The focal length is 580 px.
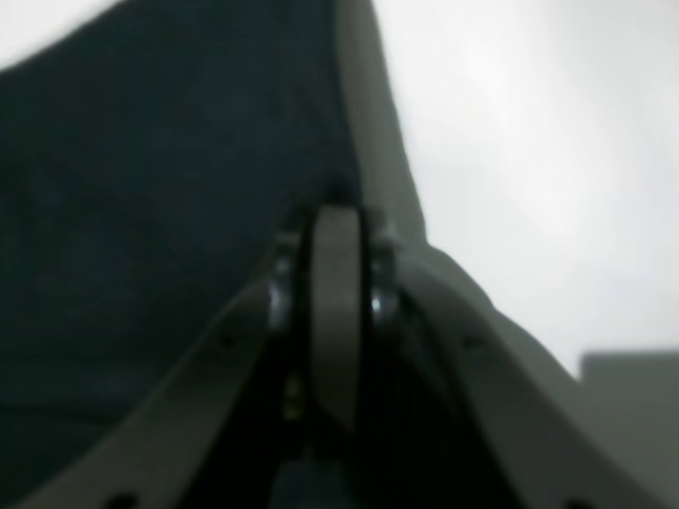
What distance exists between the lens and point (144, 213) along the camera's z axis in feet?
0.52

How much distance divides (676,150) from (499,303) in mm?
48

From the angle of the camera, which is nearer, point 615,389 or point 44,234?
point 615,389

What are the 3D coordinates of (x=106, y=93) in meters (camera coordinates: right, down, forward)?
(-0.064, -0.044, 0.163)

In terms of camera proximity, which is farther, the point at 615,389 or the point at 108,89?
the point at 108,89

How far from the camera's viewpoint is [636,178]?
0.12 m

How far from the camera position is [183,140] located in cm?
15.6

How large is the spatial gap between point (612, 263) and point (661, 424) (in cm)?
3.4

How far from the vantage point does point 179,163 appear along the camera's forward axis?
15.6 cm

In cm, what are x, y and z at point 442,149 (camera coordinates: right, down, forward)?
(2.5, -2.5, 13.9)

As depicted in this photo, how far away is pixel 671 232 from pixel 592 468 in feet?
0.25

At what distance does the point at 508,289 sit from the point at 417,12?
7.1 cm

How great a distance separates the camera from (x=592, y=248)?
12.3 cm

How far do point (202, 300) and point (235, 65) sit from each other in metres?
0.06

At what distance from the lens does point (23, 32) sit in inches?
7.24

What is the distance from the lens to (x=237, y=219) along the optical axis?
151mm

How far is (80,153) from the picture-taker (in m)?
0.17

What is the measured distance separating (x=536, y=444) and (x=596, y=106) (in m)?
0.09

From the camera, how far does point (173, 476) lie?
60 millimetres

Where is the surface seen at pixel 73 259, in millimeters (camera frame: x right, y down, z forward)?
(-76, 2, 166)
